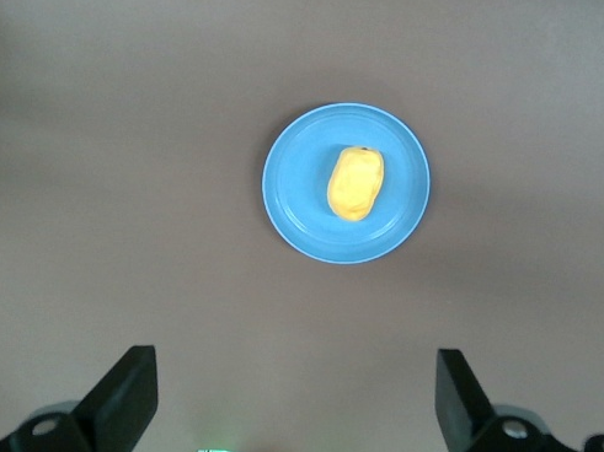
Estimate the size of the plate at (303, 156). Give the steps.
Physical span ≈ 19.9 cm
Edge pixels: (262, 183), (429, 183)
Span in pixels = 429 - 262 = 167 px
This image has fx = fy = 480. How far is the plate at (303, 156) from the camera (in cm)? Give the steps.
Distance from the camera = focal length * physical span / span in pixels = 480 * 19.9 / 167 = 57.2 cm
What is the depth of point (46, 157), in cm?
56.4
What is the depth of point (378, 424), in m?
0.69
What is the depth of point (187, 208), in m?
0.59
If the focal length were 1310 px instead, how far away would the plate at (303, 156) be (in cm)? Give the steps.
Distance from the camera = focal length * physical span / span in pixels = 1310 * 19.9 / 167 = 156.1 cm
